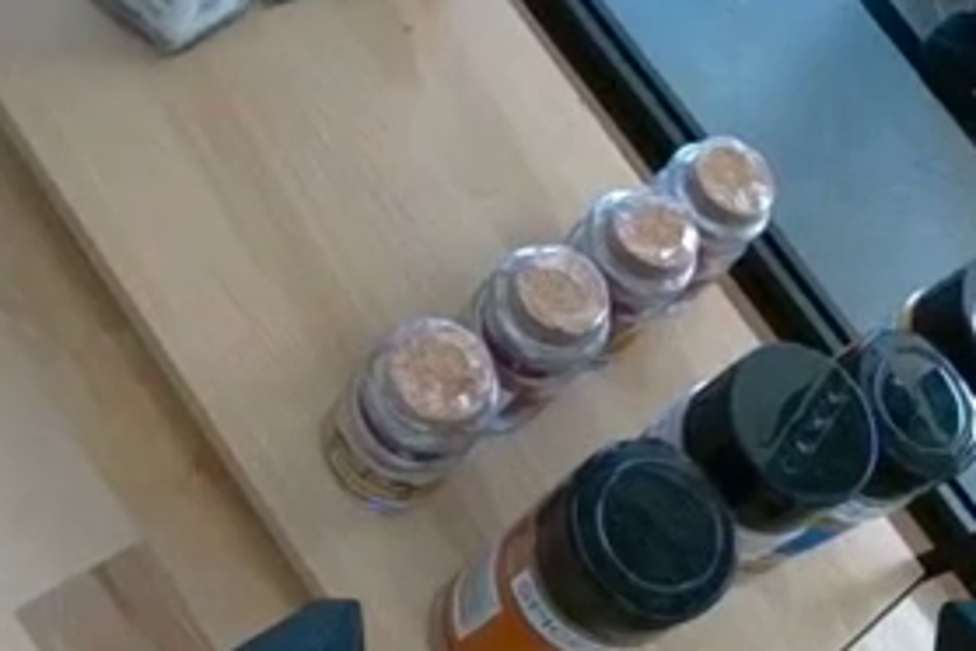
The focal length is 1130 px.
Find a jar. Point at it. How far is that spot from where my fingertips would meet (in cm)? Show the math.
Where the fingertips would meet: pixel (660, 646), depth ≈ 10.9 cm
Jar: pixel (603, 572), depth ≈ 24.8 cm
Forward = object depth - fingertip depth = 24.8 - 10.9 = 13.9 cm
Right of the fingertips ≈ 0.1 cm
Down from the fingertips ≈ 0.7 cm
Straight-line distance = √(forward² + right² + down²) = √(13.9² + 0.1² + 0.7²) = 13.9 cm
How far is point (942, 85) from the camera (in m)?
1.939
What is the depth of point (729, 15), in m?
1.817
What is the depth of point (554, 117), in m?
0.434
